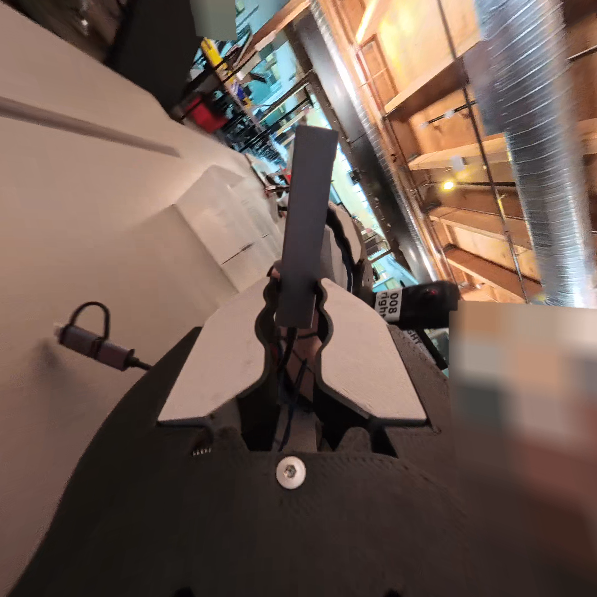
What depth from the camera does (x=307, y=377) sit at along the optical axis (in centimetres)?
39.4

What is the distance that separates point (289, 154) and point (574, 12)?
3712 mm

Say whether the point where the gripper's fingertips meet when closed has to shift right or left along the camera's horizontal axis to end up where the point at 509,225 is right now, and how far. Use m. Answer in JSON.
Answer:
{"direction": "right", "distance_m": 3.098}

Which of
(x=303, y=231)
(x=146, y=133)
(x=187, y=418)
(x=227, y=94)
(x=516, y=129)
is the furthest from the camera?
(x=227, y=94)

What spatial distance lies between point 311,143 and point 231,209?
0.345m

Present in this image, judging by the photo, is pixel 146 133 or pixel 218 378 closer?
pixel 218 378

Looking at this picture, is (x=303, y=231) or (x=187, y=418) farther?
(x=303, y=231)

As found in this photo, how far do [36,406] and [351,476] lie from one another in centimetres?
20.4

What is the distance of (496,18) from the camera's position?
5.654 ft

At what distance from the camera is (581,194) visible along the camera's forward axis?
6.826 ft

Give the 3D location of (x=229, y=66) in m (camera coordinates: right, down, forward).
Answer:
(-0.892, -3.002, 3.243)

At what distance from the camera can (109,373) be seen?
201 millimetres

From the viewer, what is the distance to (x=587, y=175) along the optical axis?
2.566 metres

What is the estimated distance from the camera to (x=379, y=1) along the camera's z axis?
352.8cm

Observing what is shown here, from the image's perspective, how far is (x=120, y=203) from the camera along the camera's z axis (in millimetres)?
320

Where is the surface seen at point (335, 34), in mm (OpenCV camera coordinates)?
(650, -4704, 4455)

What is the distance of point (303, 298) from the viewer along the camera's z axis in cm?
14.0

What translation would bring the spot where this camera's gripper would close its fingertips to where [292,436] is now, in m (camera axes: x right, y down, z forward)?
(-0.009, 0.226, 0.251)

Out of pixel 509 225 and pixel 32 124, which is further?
pixel 509 225

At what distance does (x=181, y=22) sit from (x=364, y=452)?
1.184 meters

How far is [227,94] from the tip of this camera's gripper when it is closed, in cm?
461.2

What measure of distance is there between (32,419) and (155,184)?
389mm

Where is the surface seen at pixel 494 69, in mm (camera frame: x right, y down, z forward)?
(1502, -1754, 1916)

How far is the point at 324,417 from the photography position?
0.074 metres

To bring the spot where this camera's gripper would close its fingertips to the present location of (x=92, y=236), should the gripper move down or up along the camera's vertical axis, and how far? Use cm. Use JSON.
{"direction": "up", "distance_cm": 5.4}

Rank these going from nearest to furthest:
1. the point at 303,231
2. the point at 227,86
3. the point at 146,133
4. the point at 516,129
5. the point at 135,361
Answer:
the point at 303,231 < the point at 135,361 < the point at 146,133 < the point at 516,129 < the point at 227,86

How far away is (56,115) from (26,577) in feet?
1.450
